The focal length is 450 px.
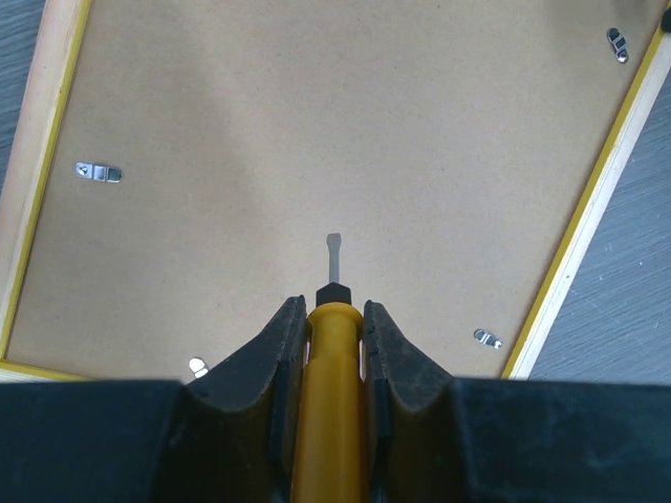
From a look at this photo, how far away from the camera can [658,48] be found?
0.28m

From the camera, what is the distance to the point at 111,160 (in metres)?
0.25

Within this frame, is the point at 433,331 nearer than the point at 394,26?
No

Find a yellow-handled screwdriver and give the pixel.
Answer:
(330, 398)

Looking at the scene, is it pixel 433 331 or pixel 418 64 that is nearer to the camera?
pixel 418 64

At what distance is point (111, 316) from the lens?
0.27 m

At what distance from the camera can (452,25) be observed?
0.848ft

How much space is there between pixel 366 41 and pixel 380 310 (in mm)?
180

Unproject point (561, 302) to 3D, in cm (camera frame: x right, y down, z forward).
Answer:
(16.0, 3.6, 31.7)

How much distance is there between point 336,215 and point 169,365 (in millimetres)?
140

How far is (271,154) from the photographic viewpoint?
10.17 inches

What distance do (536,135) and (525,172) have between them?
2.3 centimetres

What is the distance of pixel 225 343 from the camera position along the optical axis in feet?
0.94

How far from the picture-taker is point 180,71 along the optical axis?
0.24 meters

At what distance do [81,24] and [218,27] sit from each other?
0.07 meters

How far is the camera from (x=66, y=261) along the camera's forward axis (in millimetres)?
257

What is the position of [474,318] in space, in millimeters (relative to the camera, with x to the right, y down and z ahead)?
(94, 45, 306)

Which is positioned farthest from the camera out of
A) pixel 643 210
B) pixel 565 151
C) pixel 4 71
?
pixel 643 210
